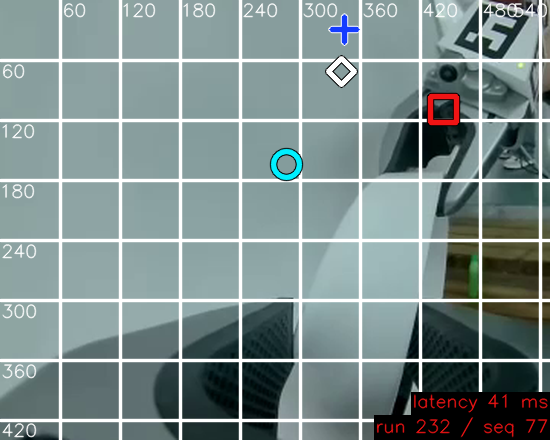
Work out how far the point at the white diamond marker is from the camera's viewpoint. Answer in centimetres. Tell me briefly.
54.6 centimeters.

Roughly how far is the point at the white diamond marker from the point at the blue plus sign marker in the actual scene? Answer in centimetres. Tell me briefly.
Roughly 15.6 centimeters.

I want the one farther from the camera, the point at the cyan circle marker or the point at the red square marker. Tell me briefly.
I'd go with the point at the cyan circle marker.

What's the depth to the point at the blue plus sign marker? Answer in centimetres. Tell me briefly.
Approximately 53.4 centimeters.

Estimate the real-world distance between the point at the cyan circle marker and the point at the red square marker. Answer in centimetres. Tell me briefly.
My estimate is 34.4 centimeters.

